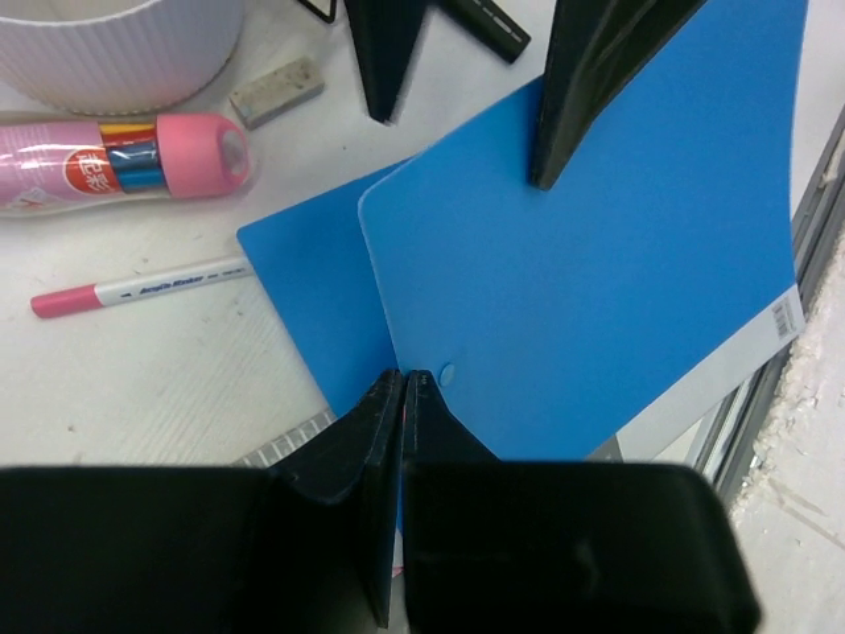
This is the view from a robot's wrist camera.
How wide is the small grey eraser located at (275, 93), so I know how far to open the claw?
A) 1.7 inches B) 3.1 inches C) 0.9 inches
C
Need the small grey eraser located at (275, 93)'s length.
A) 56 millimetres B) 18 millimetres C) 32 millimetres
A
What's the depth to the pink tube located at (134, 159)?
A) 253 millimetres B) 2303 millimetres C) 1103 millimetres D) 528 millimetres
A
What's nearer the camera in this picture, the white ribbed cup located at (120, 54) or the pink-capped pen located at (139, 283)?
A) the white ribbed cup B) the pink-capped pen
A
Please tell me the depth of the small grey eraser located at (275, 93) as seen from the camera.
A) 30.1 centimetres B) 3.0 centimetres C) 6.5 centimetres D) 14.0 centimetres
A
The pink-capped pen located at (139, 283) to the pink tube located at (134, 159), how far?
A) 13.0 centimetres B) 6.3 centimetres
B
